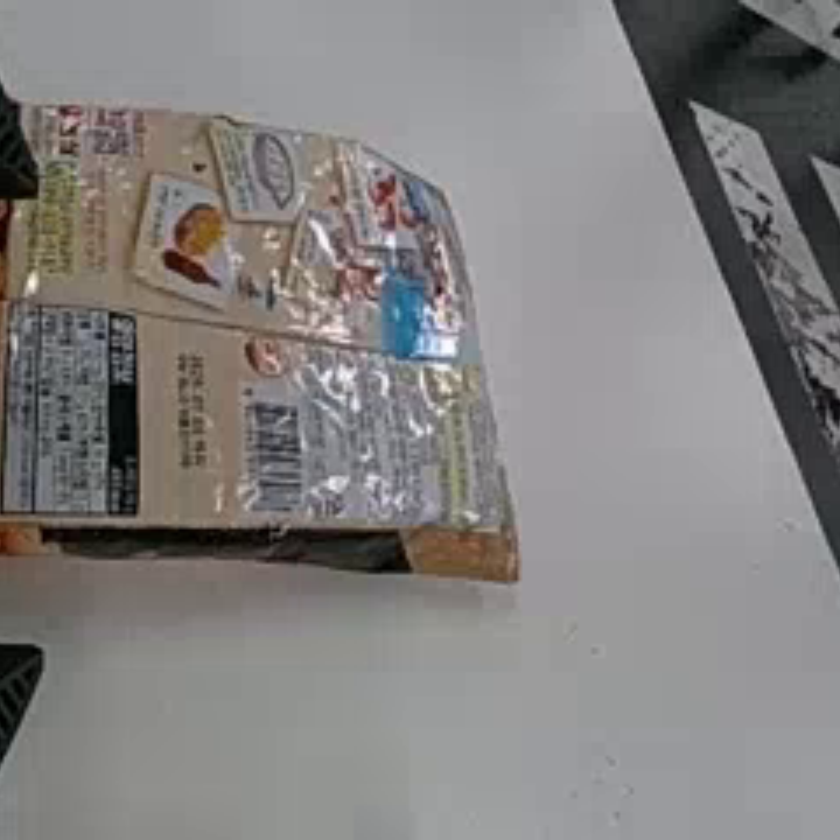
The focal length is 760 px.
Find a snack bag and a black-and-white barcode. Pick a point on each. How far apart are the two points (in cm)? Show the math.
Snack bag: at (194, 390), depth ≈ 22.3 cm
Black-and-white barcode: at (271, 421), depth ≈ 23.3 cm
Gap across the image ≈ 2.4 cm
Depth gap = 23.3 − 22.3 = 1.0 cm
Total distance = √(gap across the image² + depth gap²) = √(2.4² + 1.0²) = 2.6 cm
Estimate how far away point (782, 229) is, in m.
2.471
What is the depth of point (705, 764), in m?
0.319
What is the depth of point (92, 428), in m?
0.205
